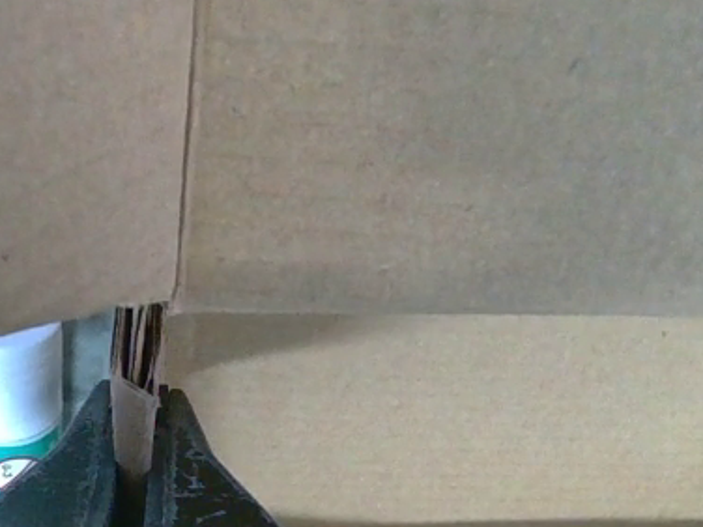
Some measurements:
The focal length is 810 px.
1. What depth would a depth sensor at the camera report for the spot at pixel column 294, row 96, in metres?
about 0.079 meters
2. Estimate depth: the spot at pixel column 556, row 45. Use metres.
about 0.082 meters
3. If I'm looking through this camera, how far away is the spot at pixel column 152, row 2, in metres?
about 0.072 meters
4. How far is the spot at pixel column 161, row 479 from where the picture was taken, in metres?
about 0.092 meters
5. How much distance separates the camera from the spot at pixel column 346, row 96, in metres?
about 0.080 meters
6. Work out how far the spot at pixel column 294, row 96 is from the spot at pixel column 698, row 217. Use metres.
about 0.046 meters
